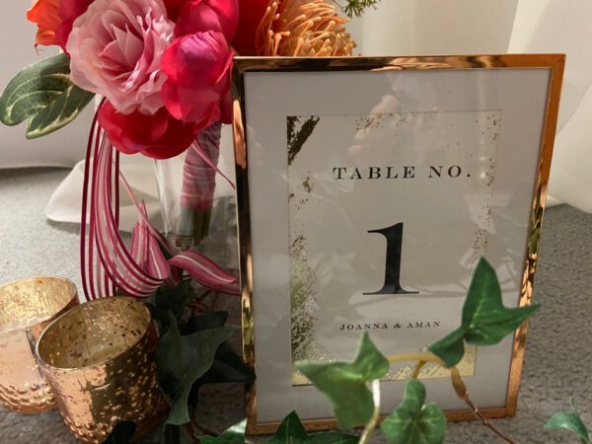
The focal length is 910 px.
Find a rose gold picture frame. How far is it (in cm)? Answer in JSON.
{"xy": [391, 66], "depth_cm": 49.0}
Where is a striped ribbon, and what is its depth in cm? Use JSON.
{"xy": [145, 239], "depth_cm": 67.3}
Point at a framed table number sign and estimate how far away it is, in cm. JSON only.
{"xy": [386, 214], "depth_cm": 52.9}
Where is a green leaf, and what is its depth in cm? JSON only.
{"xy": [185, 364], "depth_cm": 55.0}
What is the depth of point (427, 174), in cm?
51.9
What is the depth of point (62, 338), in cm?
59.4
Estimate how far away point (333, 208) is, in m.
0.526
